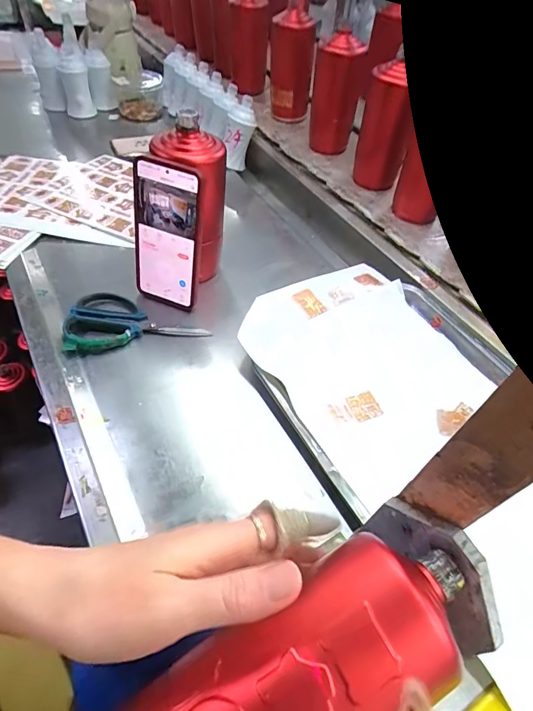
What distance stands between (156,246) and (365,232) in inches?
12.96

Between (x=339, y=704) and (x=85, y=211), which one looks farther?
(x=85, y=211)

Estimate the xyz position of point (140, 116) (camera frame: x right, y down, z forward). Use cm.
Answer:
(-28.9, -55.1, 93.6)

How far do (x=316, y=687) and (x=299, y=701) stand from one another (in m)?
0.01

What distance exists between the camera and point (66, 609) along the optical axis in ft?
0.57

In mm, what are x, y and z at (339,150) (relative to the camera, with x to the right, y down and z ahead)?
(146, -411, 814)

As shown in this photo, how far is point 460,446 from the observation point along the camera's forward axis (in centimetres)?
22.3

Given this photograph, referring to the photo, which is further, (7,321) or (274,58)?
(7,321)

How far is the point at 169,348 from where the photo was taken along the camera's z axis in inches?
18.95

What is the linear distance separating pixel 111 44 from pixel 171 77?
180 mm

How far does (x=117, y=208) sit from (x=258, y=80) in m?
0.57

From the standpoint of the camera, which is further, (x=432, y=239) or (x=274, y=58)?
(x=274, y=58)

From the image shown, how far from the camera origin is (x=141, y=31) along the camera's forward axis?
124.6 cm

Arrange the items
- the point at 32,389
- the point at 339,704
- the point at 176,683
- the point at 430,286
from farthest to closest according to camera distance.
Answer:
the point at 32,389, the point at 430,286, the point at 176,683, the point at 339,704

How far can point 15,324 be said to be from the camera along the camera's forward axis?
1078mm

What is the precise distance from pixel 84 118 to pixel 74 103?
0.05 meters

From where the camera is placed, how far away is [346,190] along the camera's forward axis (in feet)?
2.35

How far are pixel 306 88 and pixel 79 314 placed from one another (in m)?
0.70

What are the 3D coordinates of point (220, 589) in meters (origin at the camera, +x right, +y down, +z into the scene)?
(-0.020, 0.104, 0.180)

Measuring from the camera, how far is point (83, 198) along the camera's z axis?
2.187 ft

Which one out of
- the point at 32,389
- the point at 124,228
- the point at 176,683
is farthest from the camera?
the point at 32,389

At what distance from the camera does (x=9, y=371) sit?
0.93 metres

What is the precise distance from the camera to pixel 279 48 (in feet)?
2.69
